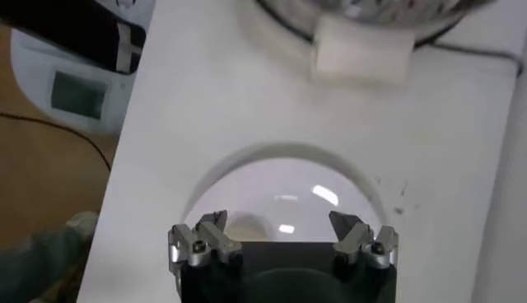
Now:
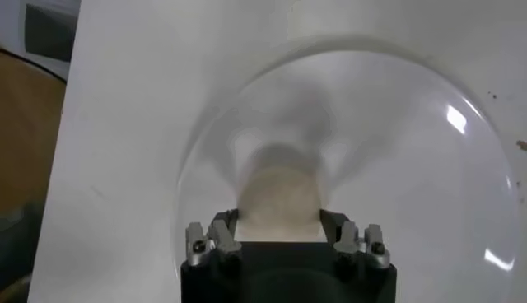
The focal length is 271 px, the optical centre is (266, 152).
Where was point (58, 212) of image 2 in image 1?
[98, 251]
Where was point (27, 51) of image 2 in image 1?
[52, 107]
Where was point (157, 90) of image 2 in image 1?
[168, 175]
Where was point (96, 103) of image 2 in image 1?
[129, 182]
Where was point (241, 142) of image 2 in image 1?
[219, 210]
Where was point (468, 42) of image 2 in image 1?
[362, 148]
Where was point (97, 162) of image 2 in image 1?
[126, 220]
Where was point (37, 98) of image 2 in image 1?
[51, 140]
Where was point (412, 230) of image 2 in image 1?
hidden
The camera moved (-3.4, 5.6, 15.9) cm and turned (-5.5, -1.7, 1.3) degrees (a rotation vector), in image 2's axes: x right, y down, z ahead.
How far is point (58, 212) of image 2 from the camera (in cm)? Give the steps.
Same point in image 1: (98, 251)
Lens distortion: small
With the camera's turn undone = (98, 251) rotated by (5.5, 1.7, -1.3) degrees = (116, 224)
Shift in x = 116 - 58 = 58 px
Pixels from centre = 116 - 266 = -150 px
Depth = (focal length * move right - pixels from centre * move ahead) / shift = (271 * (-3.4) - (-150) * 15.9) / 58 = (-921.4 - (-2385)) / 58 = 1463.6 / 58 = 25.2 cm
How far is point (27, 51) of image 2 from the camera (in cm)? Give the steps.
Same point in image 1: (52, 107)
Lens distortion: small
With the camera's turn undone = (52, 107) rotated by (5.5, 1.7, -1.3) degrees = (59, 86)
Shift in y = 86 - 51 = 35 px
Pixels from centre = 86 - 152 = -66 px
Depth = (focal length * move down - pixels from centre * move ahead) / shift = (271 * 5.6 - (-66) * 15.9) / 35 = (1517.6 - (-1049.4)) / 35 = 2567 / 35 = 73.3 cm
